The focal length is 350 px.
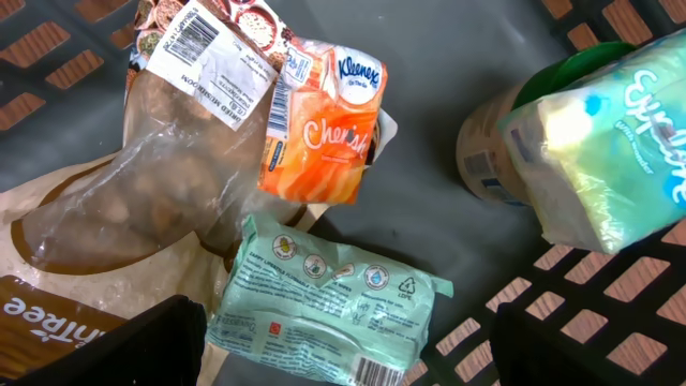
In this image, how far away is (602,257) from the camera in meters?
0.17

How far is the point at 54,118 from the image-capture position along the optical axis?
186mm

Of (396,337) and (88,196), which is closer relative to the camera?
(88,196)

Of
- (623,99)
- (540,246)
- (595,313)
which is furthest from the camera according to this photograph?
(540,246)

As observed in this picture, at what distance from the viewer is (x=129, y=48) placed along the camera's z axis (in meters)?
0.18

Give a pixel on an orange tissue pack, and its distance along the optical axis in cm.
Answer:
(323,129), 15.7 cm

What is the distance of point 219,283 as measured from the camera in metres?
0.19

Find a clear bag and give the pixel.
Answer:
(162, 182)

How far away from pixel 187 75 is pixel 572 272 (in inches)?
8.12

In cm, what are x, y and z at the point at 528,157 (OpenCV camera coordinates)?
(6.1, -1.2, 11.4)

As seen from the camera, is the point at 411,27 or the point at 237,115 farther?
the point at 411,27

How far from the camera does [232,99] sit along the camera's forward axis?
0.513 ft

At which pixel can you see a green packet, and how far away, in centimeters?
[323, 306], 17.8 centimeters

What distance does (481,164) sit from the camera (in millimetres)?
180

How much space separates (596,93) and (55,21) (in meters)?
0.21

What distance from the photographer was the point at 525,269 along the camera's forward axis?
7.92 inches

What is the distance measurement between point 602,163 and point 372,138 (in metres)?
0.10

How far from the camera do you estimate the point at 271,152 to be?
159 mm

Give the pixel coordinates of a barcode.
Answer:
(374,371)

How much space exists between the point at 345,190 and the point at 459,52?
119 millimetres

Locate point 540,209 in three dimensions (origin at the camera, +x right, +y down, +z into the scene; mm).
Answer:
(68, 5, 121)
